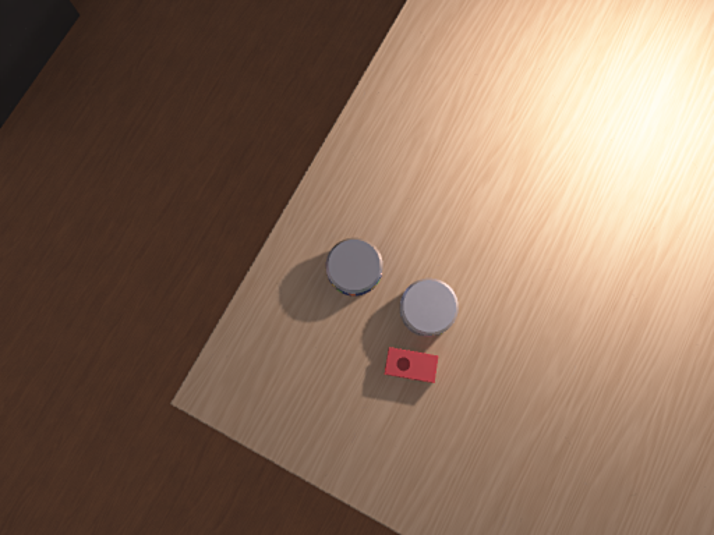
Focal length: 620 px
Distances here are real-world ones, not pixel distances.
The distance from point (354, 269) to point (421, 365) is 17.1 cm.
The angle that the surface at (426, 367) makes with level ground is 0 deg.
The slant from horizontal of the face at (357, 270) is 0 deg.
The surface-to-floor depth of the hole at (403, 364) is 1.2 cm.
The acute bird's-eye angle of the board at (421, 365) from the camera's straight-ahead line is 80 deg.
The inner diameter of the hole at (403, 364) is 2.0 cm.
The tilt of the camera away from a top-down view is 12 deg.
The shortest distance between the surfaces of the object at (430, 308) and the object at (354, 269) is 4.2 cm.
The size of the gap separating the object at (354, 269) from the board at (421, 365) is 8.8 cm.
